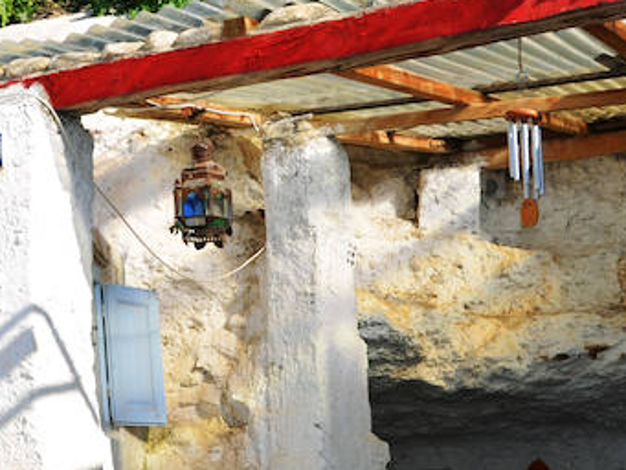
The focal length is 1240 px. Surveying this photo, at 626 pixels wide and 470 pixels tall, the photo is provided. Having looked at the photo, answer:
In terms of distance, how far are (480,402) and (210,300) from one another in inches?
109

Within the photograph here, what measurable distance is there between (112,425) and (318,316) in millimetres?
1774

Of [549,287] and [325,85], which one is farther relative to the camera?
[549,287]

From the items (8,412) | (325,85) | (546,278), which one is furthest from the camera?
(546,278)

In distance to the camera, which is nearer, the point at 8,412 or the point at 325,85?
the point at 8,412

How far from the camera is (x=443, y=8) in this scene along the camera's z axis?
5794mm

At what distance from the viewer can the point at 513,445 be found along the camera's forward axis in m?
11.9

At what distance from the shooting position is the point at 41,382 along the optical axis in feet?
21.1

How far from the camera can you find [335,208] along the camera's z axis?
28.3ft

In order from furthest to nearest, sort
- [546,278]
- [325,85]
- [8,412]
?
[546,278] → [325,85] → [8,412]

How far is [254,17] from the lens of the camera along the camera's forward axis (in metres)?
6.39

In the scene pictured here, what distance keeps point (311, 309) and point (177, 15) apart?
2505 millimetres

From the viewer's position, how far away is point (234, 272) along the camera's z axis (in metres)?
8.92

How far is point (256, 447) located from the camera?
27.6 feet

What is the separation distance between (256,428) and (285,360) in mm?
513

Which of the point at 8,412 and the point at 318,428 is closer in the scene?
the point at 8,412

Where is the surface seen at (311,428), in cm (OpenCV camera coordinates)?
(-1, 130, 826)

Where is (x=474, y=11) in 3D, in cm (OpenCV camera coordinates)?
(71, -98, 572)

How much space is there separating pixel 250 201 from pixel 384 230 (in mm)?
1102

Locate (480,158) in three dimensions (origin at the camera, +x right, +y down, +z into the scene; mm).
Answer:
(1219, -549, 9362)

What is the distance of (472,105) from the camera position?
25.5 feet

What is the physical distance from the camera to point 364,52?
599 centimetres

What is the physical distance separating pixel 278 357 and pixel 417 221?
171 centimetres
